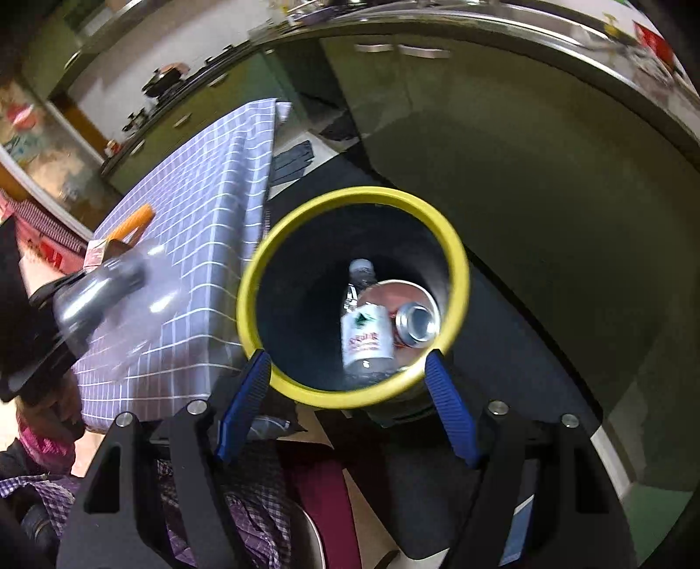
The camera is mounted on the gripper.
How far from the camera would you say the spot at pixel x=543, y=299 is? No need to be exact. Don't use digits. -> fifty-eight centimetres
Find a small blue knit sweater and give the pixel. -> not in frame
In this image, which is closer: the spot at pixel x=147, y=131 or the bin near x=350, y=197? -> the bin near x=350, y=197
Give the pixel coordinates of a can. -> x=418, y=324
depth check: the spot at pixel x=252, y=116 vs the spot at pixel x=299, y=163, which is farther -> the spot at pixel x=299, y=163
